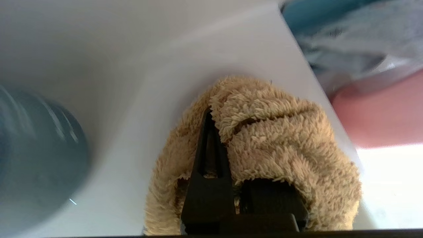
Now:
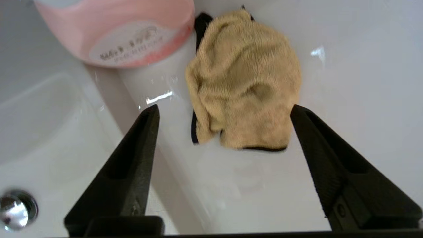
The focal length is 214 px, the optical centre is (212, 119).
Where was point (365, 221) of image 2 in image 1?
on the gripper
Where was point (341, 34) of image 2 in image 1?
out of view
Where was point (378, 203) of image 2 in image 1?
on the gripper
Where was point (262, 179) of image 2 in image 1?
out of view
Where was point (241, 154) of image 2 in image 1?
out of view
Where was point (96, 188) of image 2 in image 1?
on the gripper
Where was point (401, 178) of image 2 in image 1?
out of view
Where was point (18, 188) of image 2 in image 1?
out of view
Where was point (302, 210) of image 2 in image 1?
out of view
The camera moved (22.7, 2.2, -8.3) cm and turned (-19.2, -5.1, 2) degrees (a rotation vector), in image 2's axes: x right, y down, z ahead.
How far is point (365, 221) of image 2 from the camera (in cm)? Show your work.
In image 1: it moves with the camera, so can't triangulate
Depth by eye ≈ 6.3 cm
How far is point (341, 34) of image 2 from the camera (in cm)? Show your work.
In image 1: out of view, so can't triangulate
Depth by eye ≈ 23.5 cm
